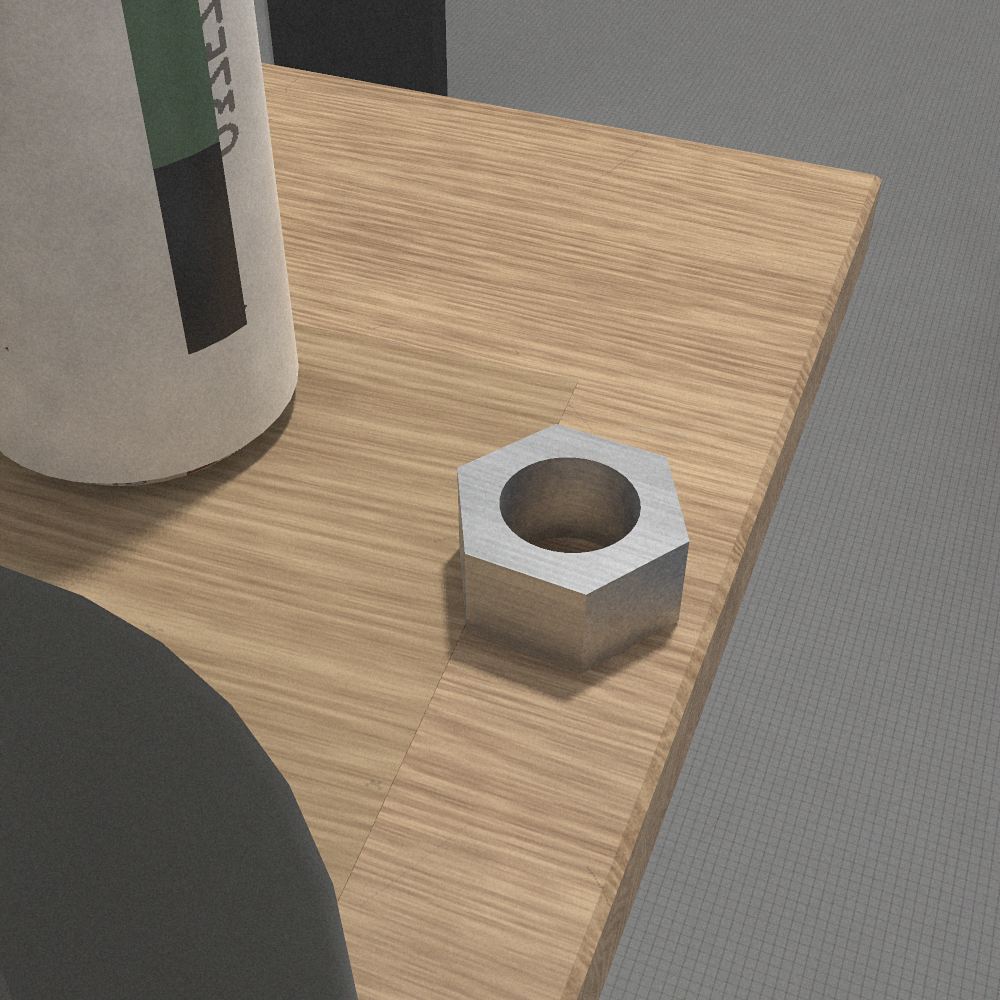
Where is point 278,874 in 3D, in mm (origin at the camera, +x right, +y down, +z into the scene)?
(-30, 51, 183)

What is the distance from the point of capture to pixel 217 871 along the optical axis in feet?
0.611

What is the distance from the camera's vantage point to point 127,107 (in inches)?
8.40

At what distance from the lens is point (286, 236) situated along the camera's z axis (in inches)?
13.41

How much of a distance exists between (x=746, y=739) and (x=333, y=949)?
126.9 cm

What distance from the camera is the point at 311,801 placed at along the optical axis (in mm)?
214

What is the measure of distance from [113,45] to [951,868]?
4.128 feet

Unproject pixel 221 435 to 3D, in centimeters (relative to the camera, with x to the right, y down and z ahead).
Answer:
(-5.5, -1.3, 26.4)

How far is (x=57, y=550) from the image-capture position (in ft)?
0.840

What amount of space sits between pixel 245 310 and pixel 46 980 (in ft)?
0.405

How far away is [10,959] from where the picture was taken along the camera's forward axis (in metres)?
0.189

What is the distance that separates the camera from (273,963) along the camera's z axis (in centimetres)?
17.5

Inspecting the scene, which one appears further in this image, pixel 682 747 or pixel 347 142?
pixel 347 142

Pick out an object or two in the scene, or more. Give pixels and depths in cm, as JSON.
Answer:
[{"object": "nut", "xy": [570, 589], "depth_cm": 22.1}]

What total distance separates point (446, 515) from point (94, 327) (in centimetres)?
7.5

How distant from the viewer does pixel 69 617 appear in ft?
0.711

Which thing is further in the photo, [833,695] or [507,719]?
[833,695]

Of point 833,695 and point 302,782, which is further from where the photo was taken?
point 833,695
